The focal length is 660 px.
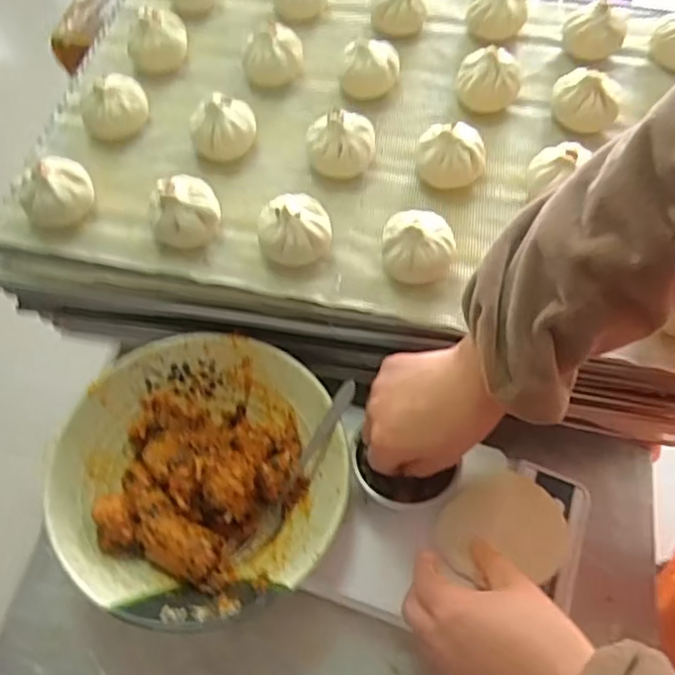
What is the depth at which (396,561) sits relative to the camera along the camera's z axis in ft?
1.618

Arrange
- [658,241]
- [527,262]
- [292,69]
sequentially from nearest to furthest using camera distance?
[658,241], [527,262], [292,69]

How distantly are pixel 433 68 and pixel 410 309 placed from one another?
0.249m

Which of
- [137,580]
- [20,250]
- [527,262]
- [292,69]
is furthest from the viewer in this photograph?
[292,69]

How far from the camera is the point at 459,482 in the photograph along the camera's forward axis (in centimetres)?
52.7

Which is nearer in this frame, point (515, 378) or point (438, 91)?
point (515, 378)

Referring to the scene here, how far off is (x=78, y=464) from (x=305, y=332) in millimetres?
202

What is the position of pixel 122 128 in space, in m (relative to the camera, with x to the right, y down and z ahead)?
(-0.184, -0.179, 0.567)

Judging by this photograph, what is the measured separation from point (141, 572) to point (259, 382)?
0.170 metres

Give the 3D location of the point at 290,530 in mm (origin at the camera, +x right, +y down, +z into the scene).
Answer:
(-36, 146, 505)

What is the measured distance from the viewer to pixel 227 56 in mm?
639

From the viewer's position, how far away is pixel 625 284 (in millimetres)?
354

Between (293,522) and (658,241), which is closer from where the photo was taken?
(658,241)

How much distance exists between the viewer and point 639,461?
615 mm

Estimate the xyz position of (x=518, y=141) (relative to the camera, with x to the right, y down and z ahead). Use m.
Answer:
(0.156, -0.169, 0.572)

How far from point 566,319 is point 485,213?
0.631ft

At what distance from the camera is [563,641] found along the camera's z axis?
38.1cm

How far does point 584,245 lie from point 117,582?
0.381m

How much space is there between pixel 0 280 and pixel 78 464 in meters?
0.167

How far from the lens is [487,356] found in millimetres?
395

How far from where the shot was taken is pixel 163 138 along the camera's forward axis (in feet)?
1.889

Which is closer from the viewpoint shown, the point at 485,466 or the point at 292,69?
the point at 485,466

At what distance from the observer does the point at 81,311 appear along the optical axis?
1.881 feet
